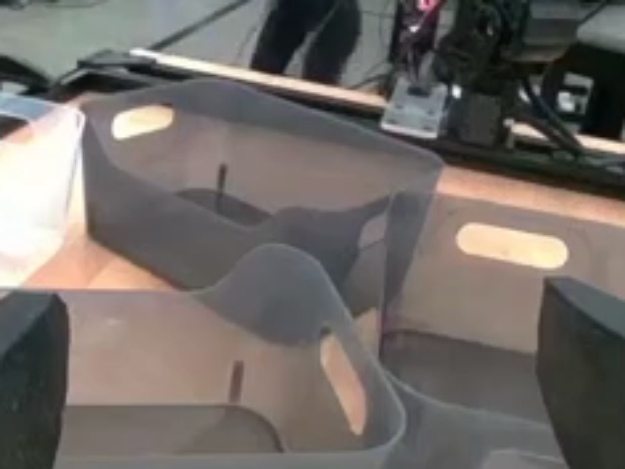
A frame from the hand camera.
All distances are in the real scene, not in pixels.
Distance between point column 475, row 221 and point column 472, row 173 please 0.305 metres
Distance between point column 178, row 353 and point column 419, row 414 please 0.133 metres
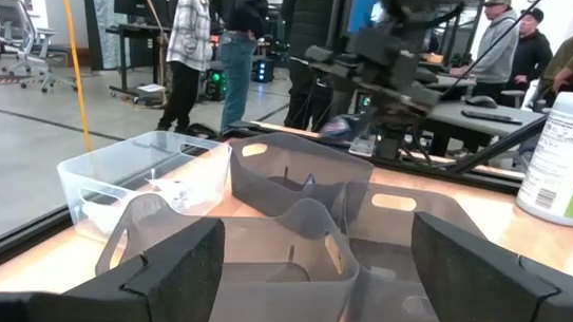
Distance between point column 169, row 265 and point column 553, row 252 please 0.602 metres
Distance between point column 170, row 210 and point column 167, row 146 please 0.216 metres
